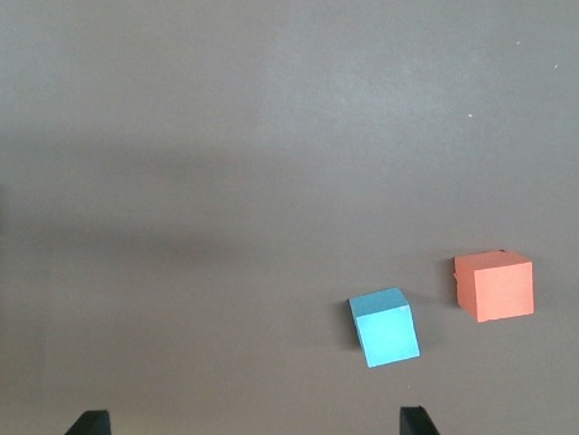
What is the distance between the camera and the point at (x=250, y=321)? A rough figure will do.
0.58 m
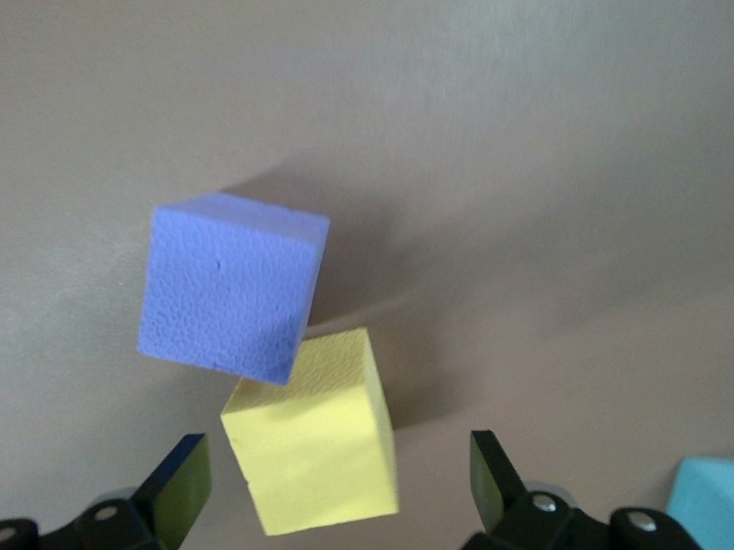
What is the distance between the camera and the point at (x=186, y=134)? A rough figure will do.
0.21 m
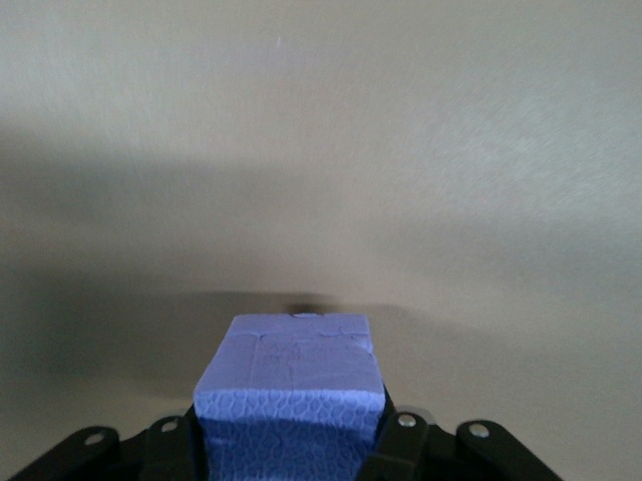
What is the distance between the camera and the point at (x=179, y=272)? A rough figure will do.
0.21 m
